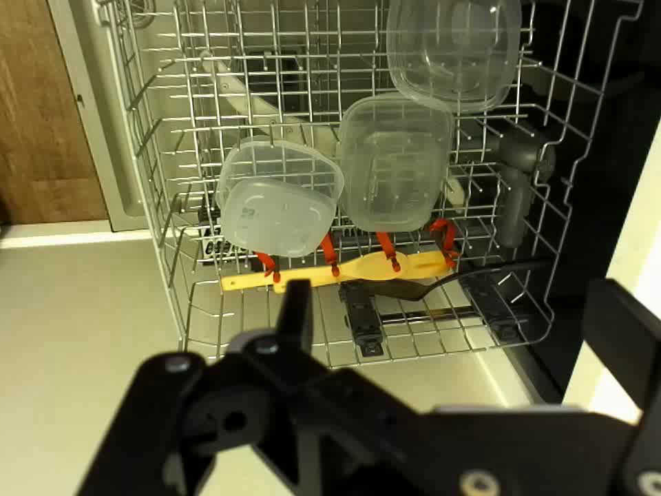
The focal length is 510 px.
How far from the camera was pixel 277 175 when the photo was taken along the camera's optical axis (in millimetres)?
658

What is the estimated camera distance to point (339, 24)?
635 millimetres

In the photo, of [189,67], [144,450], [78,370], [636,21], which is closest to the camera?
[144,450]

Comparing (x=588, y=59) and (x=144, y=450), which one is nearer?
(x=144, y=450)

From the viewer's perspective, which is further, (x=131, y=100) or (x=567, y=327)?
(x=567, y=327)

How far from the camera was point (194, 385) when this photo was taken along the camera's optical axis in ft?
0.34

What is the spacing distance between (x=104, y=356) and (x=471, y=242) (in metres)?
0.67

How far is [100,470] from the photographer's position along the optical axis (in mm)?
82

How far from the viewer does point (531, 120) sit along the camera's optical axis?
720 mm

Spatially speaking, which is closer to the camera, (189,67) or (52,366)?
(189,67)

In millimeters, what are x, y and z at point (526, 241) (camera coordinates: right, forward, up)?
(313, 793, 11)

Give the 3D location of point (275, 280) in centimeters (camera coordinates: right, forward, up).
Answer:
(-7.9, 73.3, -4.6)

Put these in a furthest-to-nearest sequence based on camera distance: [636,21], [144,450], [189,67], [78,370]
1. [78,370]
2. [189,67]
3. [636,21]
4. [144,450]

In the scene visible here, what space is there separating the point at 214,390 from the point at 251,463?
0.72 m

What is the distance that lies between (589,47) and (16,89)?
1097 millimetres

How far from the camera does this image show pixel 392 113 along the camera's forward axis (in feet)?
2.13

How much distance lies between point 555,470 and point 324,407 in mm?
39

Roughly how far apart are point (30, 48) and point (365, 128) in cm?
81.0

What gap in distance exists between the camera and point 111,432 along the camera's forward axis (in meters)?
0.09

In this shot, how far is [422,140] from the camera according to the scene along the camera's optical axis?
65.4 centimetres

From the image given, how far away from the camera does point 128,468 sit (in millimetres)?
82

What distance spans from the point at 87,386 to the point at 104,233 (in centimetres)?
49.0

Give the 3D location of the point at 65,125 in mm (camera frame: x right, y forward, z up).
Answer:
(-587, 1154, 273)
